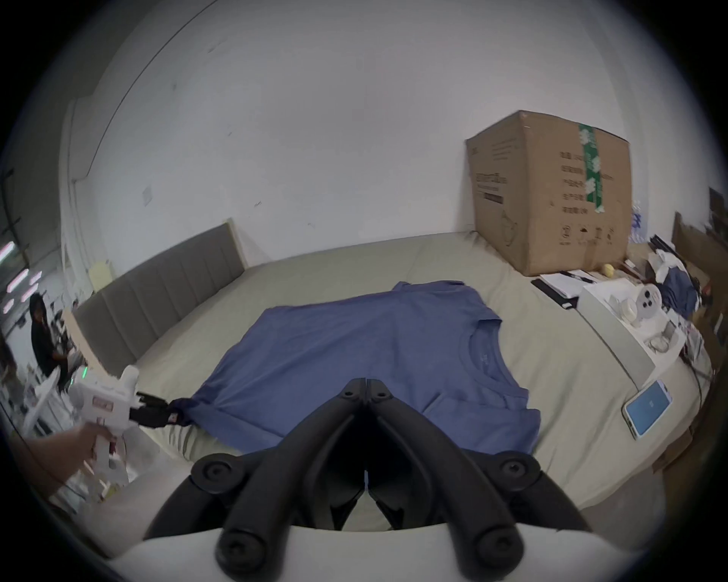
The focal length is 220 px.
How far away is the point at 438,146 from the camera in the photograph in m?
0.90

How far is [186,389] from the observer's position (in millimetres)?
396

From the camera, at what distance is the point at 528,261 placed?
1.731ft

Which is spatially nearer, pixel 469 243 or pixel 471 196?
pixel 469 243

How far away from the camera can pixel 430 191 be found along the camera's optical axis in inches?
40.46

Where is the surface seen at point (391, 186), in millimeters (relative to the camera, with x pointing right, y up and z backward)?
(148, 557, -1053)

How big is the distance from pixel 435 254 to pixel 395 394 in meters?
0.65

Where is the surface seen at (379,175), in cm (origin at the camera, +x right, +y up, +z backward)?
(8.3, 61.3, -103.5)

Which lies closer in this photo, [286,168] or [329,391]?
[329,391]

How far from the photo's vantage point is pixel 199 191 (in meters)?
1.21

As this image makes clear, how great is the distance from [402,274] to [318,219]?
724 mm

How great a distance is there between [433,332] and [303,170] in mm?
1120

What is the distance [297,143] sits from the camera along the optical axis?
99.8cm

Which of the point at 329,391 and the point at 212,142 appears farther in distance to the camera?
the point at 212,142

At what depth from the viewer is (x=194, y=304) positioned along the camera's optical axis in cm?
94.4

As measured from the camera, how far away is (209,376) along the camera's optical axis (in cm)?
43.3

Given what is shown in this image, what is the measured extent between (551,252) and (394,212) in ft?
2.65
